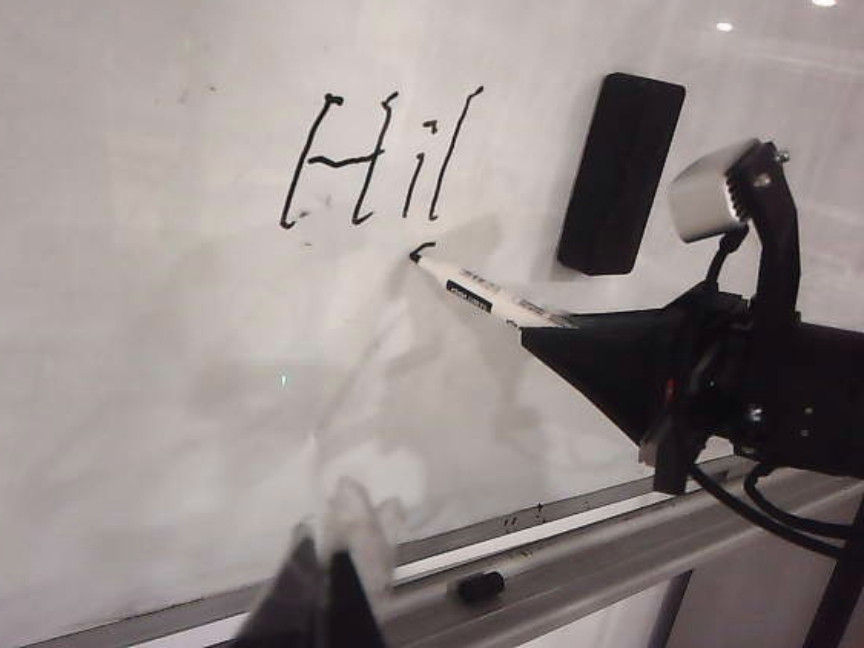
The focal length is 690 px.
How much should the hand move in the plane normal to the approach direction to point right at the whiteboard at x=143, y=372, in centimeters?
Left 10.4 cm, down 11.3 cm

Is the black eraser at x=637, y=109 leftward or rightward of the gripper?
Right

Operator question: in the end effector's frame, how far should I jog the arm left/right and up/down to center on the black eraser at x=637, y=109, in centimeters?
Right 15.7 cm, down 3.4 cm

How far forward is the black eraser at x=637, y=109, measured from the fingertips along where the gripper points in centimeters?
35.4 cm

